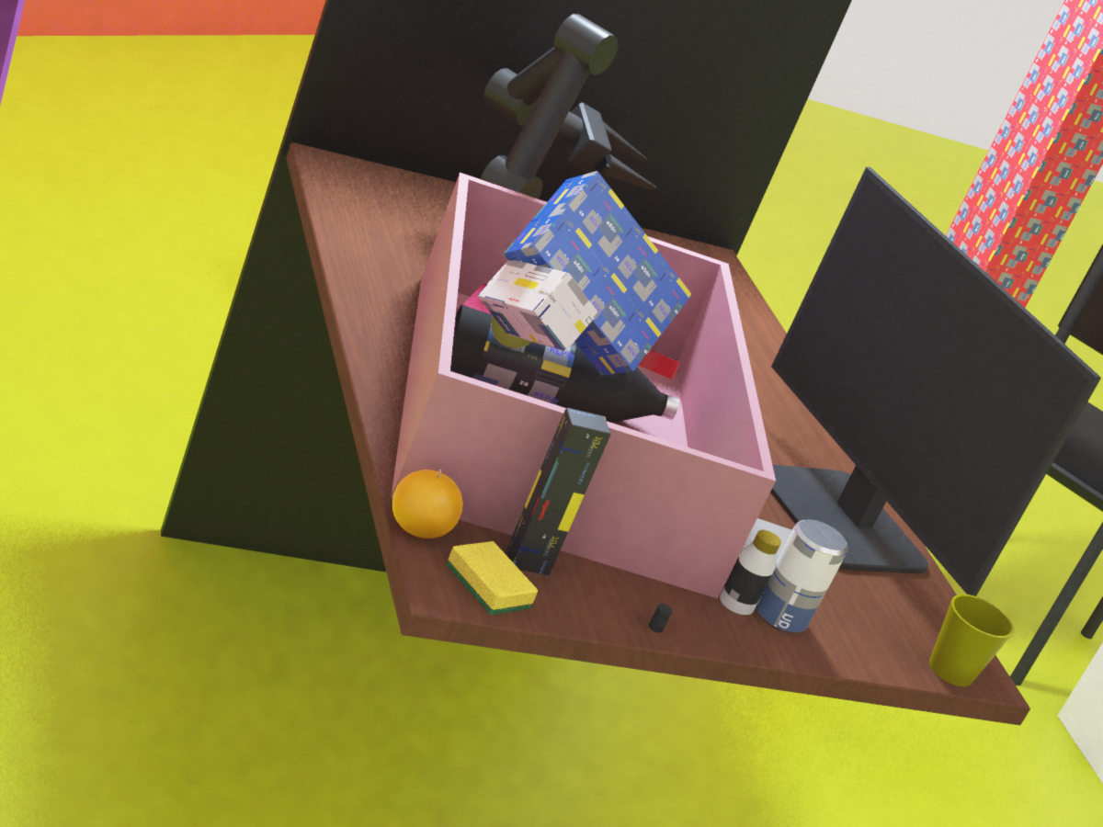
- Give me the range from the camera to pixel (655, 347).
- Approx. 265 cm.
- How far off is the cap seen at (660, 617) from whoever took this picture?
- Approx. 203 cm.
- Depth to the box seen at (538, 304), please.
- Approx. 215 cm.
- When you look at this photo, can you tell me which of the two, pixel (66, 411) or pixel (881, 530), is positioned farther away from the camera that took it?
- Pixel (66, 411).
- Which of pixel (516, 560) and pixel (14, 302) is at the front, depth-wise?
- Pixel (516, 560).
